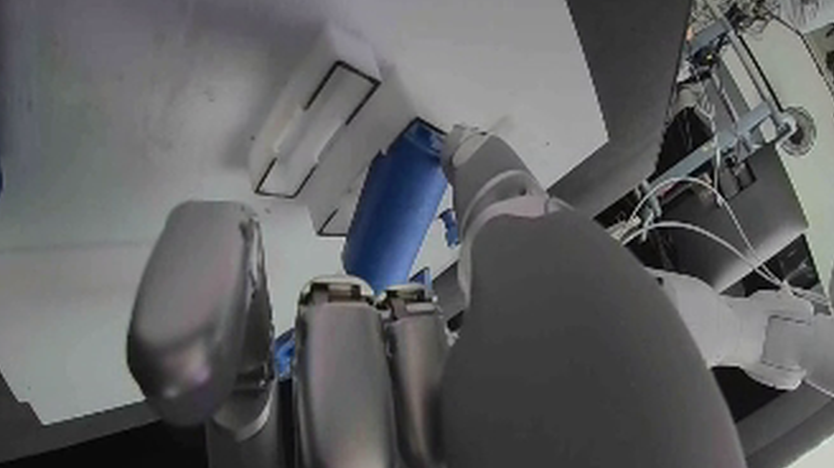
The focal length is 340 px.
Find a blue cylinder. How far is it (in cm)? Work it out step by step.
Location: (397, 204)
Edge pixels: (362, 190), (432, 220)
Size in pixels = sqrt((432 - 362)**2 + (220 - 190)**2) = 76 px
Real size ~ 3.0 cm
Distance = focal length * real size / size in pixels = 340 * 3.0 / 76 = 13.4 cm
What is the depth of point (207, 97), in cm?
8.2
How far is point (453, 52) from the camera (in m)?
0.126
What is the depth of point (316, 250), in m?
0.197
